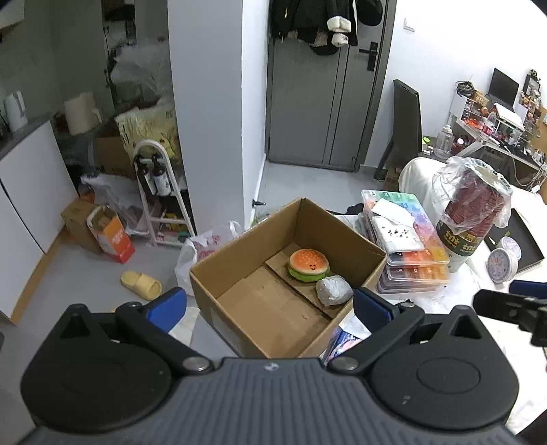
- Find the plush hamburger toy in the camera frame (x right, y down, z forward) and report its coordinates in cm.
= (5.4, 5.2, 35.7)
